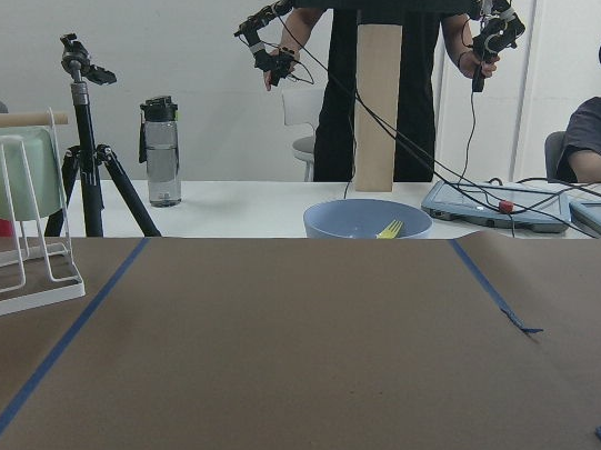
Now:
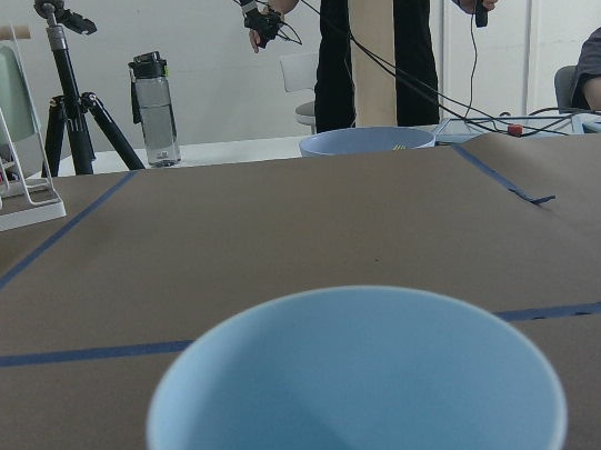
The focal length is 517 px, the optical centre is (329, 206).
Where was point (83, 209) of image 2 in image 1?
[101, 288]
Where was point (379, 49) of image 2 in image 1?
[382, 111]
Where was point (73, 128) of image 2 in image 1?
[87, 181]
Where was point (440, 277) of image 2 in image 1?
[438, 421]
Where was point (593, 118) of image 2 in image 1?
[579, 196]
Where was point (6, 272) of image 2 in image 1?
[33, 368]
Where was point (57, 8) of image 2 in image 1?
[83, 65]
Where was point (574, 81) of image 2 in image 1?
[562, 150]
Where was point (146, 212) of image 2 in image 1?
[161, 300]
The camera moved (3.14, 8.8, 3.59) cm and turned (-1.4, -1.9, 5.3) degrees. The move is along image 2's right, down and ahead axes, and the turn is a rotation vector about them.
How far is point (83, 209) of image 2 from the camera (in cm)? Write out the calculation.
Same point in image 1: (101, 288)
Lens distortion: small
Without the rotation = (101, 288) rotated by (1.4, 1.9, -5.3) degrees = (130, 294)
Parallax in y = 294 - 209 = 85 px
Pixels from centre = 294 - 206 = 88 px
Depth = (focal length * move down - pixels from centre * move ahead) / parallax = (517 * 8.8 - 88 * 3.59) / 85 = (4549.6 - 315.92) / 85 = 4233.68 / 85 = 49.8 cm
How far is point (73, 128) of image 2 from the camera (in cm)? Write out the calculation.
Same point in image 1: (87, 181)
Lens distortion: small
Without the rotation = (87, 181) rotated by (1.4, 1.9, -5.3) degrees = (106, 190)
Parallax in y = 190 - 128 = 62 px
Pixels from centre = 190 - 206 = -16 px
Depth = (focal length * move down - pixels from centre * move ahead) / parallax = (517 * 8.8 - (-16) * 3.59) / 62 = (4549.6 - (-57.44)) / 62 = 4607.04 / 62 = 74.3 cm
